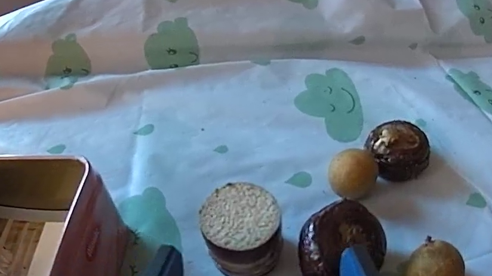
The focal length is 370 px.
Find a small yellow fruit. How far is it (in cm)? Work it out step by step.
Pixel: (352, 171)
Edge pixels: (328, 174), (377, 174)
Size in the image = 377 - 328 = 49 px
Real size ~ 2.5 cm
Distance = focal length * real size / size in the image = 370 * 2.5 / 49 = 18.9 cm
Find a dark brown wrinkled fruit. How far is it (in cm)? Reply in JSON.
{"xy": [346, 223], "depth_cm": 14.3}
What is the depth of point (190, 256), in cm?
16.2
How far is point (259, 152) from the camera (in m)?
0.21
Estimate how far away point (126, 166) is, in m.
0.20
